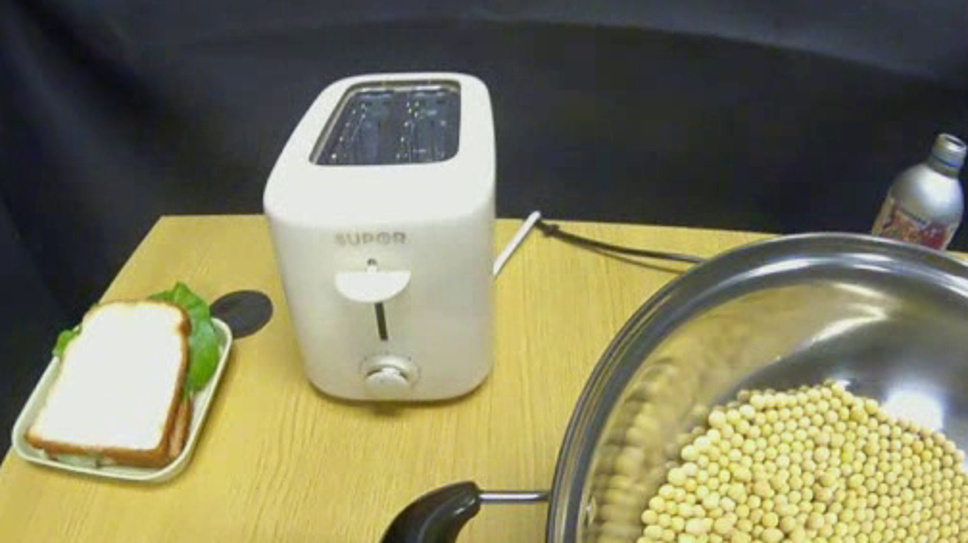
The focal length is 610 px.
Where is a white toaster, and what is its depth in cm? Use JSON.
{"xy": [379, 188], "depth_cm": 21.8}
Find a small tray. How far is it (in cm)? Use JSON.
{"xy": [37, 457], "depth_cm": 25.0}
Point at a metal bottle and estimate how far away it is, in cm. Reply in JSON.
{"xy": [926, 198], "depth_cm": 39.3}
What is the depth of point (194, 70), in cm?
45.7
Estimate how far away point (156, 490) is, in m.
0.26
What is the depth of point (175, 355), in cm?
28.0
